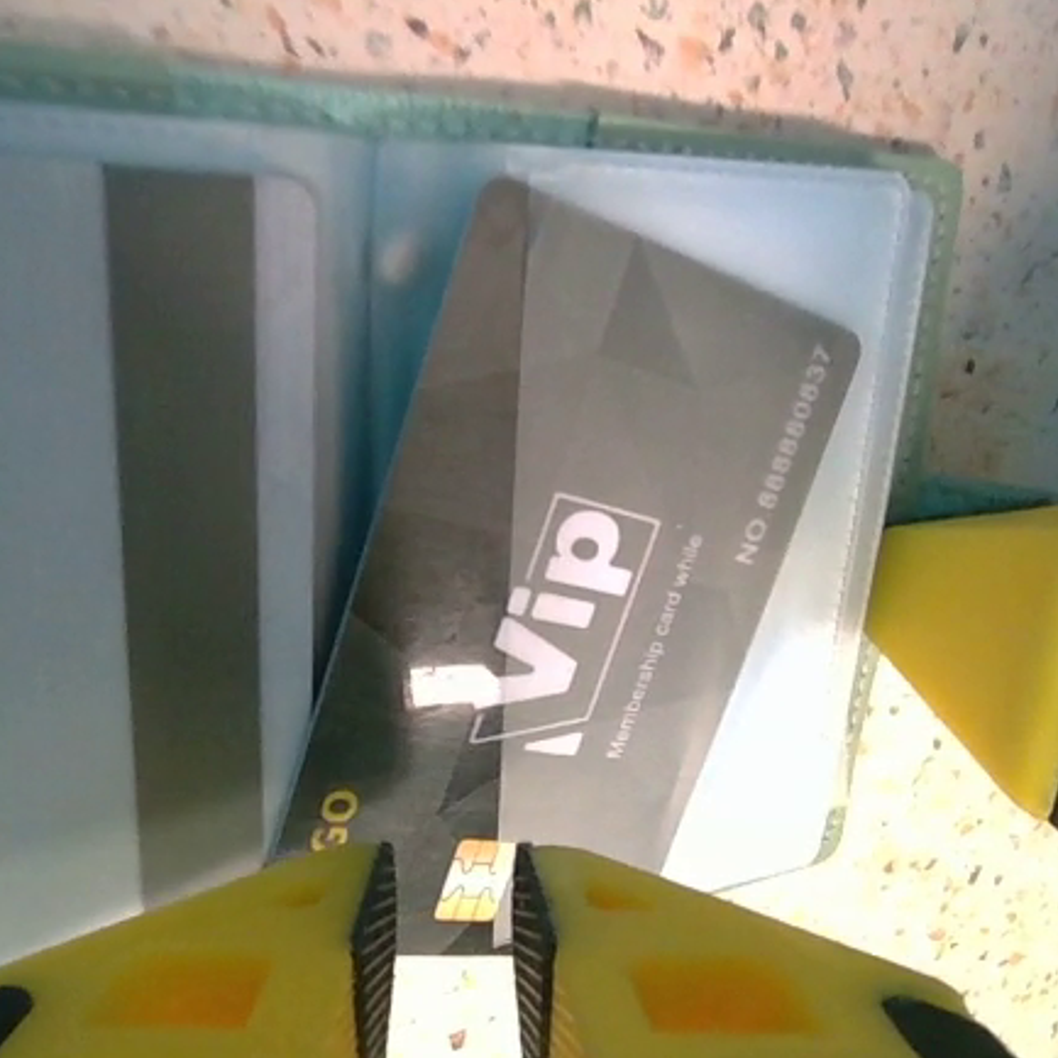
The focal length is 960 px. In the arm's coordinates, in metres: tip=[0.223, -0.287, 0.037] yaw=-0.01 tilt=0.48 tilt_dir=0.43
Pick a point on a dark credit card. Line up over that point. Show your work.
Dark credit card: pixel (638, 619)
Going straight down, the gripper lands at: (397, 815)
Offset right in the image ≈ 0.031 m
Offset up in the image ≈ 0.019 m
Image right, in the arm's axes = (cos(yaw), sin(yaw)) = (cos(-0.01), sin(-0.01)) = (1.000, -0.010)
Image up, in the arm's axes = (-sin(yaw), cos(yaw)) = (0.010, 1.000)
Move = offset right * image right + offset up * image up = 0.031 * (1.000, -0.010) + 0.019 * (0.010, 1.000) = (0.031, 0.019) m
Target = tip + move = (0.223, -0.287) + (0.031, 0.019) = (0.254, -0.268) m
Length of the move = sqrt(0.031^2 + 0.019^2) = 0.036 m
Lined up before moving (within 0.02 m)? 0.036 >= 0.02, so no
